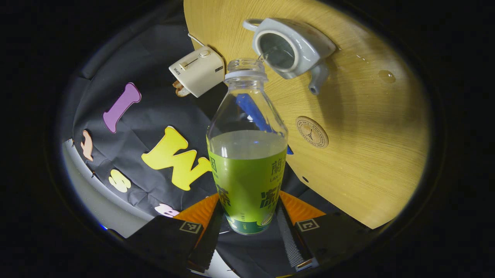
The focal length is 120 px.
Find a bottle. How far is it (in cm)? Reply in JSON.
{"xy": [246, 132], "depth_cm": 6.9}
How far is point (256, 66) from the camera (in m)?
0.071
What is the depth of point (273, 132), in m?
0.074
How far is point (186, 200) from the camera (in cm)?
63.0
